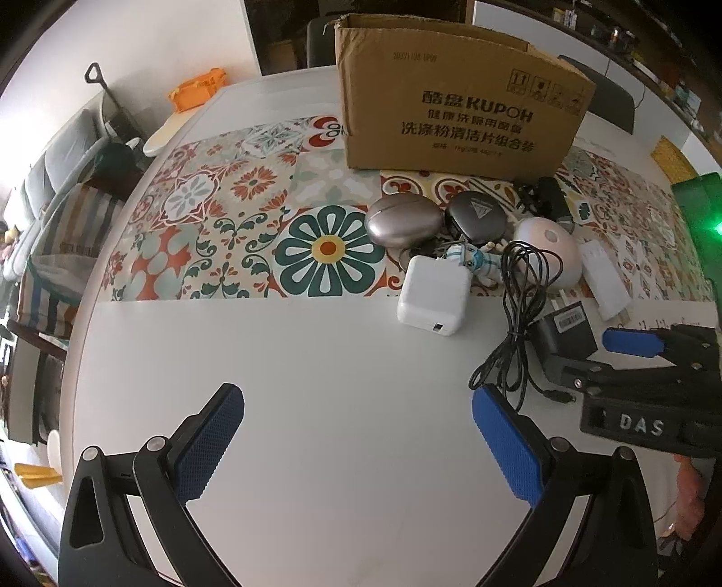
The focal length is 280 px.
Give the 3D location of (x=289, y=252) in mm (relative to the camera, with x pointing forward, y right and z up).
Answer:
(223, -57, 46)

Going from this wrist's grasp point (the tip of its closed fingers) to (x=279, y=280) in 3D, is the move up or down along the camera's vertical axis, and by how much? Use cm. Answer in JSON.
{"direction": "up", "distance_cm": 5.6}

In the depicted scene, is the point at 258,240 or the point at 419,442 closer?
the point at 419,442

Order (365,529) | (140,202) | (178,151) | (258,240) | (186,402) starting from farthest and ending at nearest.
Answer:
(178,151) > (140,202) > (258,240) > (186,402) > (365,529)

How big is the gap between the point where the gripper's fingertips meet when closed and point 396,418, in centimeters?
5.7

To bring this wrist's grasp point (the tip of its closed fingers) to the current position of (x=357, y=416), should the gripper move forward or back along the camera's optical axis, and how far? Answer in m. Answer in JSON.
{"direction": "forward", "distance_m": 0.037}

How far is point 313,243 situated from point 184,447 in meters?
0.187

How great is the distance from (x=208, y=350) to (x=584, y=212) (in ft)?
1.363

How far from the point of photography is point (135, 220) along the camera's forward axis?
0.266 metres

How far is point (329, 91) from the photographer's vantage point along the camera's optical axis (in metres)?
0.370

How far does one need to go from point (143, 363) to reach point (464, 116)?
350 millimetres

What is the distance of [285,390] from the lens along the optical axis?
17.7 cm

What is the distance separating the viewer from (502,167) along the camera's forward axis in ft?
0.739

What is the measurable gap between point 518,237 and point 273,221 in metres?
0.214

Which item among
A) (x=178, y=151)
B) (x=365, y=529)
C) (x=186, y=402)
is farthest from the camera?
(x=178, y=151)

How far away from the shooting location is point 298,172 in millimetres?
268

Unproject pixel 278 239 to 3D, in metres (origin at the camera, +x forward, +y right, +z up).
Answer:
(0.229, -0.069, 0.058)

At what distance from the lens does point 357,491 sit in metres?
0.148

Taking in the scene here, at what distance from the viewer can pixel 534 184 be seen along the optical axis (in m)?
0.236

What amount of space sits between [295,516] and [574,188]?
1.467 feet

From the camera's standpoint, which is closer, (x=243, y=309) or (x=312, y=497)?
(x=312, y=497)

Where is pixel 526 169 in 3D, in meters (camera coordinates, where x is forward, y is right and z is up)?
(0.220, 0.173, 0.141)

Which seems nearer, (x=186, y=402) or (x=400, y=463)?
(x=400, y=463)

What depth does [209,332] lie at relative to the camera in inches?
7.74

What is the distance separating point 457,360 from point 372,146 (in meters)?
0.195

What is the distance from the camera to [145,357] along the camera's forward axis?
0.189 metres

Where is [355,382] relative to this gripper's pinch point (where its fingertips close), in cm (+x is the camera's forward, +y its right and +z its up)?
(4.7, -0.1, -1.5)
